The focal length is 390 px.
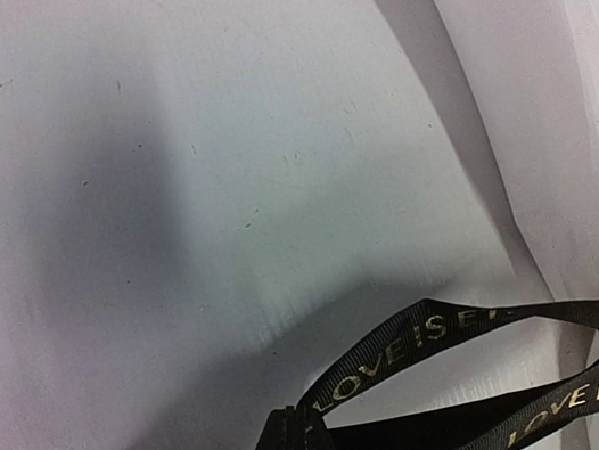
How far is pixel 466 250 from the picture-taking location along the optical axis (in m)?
0.148

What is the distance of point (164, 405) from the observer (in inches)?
4.62

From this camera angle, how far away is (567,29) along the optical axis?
0.090 m

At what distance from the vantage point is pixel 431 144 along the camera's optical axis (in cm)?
15.4

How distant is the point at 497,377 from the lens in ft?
0.461

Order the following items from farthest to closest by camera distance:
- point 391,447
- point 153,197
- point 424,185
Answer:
point 424,185 > point 153,197 > point 391,447

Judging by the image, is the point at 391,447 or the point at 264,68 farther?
the point at 264,68

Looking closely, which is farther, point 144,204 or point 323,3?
point 323,3

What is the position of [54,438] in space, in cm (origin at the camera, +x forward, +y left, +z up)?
(10.6, 8.9, -7.7)

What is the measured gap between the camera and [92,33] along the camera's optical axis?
13.6cm

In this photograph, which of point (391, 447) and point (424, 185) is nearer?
point (391, 447)

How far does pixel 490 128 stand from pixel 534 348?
0.100 meters

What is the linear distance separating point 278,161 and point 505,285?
108 millimetres

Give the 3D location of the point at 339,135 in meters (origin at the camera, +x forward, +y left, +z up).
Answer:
(0.146, -0.016, 0.035)

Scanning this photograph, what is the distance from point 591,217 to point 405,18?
0.123 metres

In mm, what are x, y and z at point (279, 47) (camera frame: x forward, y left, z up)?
(149, 8, 73)

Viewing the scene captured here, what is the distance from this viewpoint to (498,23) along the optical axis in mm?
115

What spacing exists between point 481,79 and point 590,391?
0.125 m

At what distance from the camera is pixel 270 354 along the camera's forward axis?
127 millimetres

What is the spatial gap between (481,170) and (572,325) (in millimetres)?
90

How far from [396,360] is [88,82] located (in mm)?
152

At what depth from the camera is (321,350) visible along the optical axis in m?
0.131

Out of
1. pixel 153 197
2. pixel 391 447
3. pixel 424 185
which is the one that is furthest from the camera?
pixel 424 185
